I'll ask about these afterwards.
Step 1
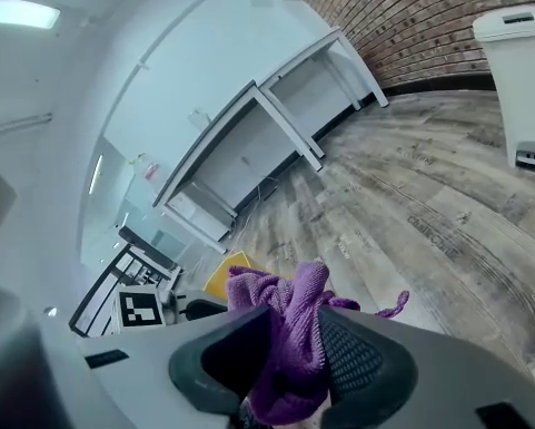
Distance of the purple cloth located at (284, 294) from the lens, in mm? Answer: 109 mm
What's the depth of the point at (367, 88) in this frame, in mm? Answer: 1342 mm
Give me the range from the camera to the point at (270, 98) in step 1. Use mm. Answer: 1126 mm
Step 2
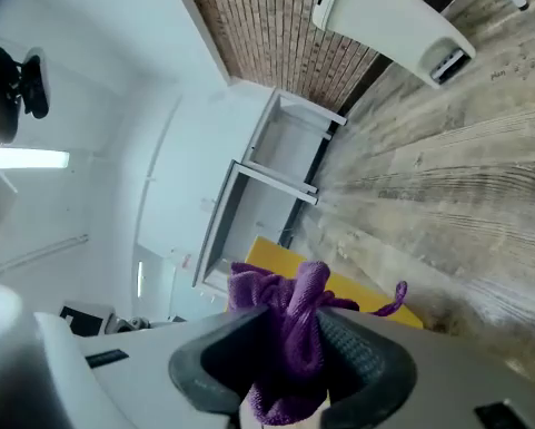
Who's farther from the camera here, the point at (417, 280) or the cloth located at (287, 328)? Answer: the point at (417, 280)
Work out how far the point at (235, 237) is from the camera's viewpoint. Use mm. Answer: 2185 mm
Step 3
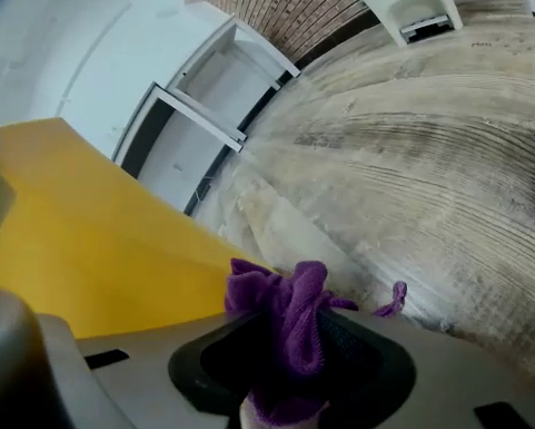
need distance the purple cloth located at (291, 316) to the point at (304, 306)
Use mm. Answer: 11 mm
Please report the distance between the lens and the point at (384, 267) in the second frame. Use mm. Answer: 321 mm
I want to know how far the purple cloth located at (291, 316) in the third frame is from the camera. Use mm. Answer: 92 mm
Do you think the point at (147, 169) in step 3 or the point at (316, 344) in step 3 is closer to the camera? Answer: the point at (316, 344) in step 3
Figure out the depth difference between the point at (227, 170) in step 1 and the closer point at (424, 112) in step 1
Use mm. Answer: 1313 mm
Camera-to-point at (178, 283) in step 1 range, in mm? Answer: 2414 mm
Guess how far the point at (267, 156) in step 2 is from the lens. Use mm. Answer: 1990 mm
